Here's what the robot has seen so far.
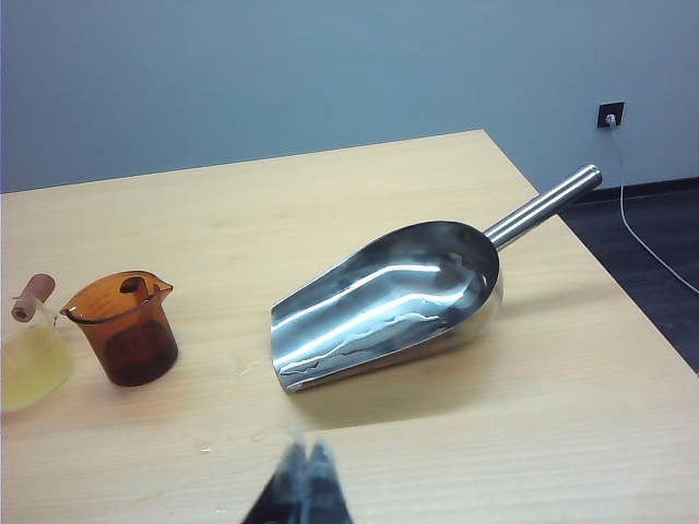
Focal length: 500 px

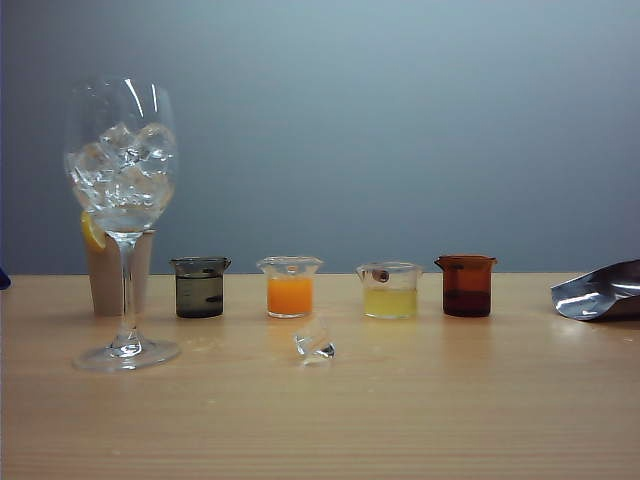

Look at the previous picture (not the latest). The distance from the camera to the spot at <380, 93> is 172.1 cm.
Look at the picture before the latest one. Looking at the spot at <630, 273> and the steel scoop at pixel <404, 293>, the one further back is the spot at <630, 273>.
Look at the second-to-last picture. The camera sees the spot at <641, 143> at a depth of 197.7 cm.
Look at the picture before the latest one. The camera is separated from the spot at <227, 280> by 45.7 cm.
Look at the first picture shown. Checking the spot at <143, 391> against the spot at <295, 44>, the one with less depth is the spot at <143, 391>.
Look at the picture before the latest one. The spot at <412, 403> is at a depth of 31.1 cm.
